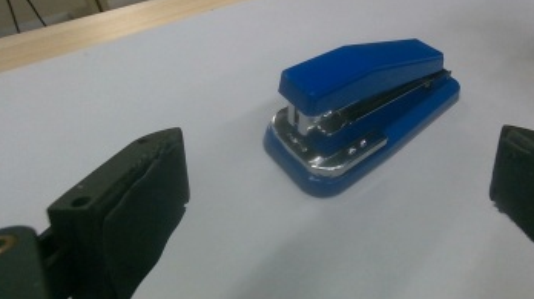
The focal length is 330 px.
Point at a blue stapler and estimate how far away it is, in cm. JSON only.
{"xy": [365, 92], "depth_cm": 16.7}
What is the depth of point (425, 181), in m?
0.179
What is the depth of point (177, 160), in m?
0.085
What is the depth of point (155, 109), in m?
0.211
